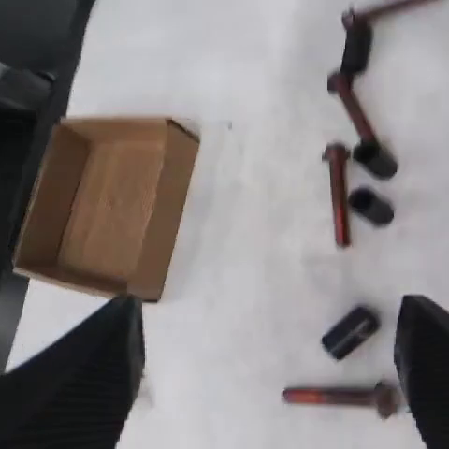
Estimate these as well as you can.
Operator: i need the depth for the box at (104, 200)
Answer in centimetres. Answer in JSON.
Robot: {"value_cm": 44.1}
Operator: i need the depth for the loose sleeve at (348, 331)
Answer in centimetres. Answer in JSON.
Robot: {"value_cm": 27.2}
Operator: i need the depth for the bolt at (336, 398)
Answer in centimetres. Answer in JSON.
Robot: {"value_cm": 27.5}
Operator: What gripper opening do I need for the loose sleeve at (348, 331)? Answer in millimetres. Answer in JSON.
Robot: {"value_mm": 17}
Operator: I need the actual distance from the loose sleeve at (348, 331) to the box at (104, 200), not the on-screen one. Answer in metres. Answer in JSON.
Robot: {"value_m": 0.274}
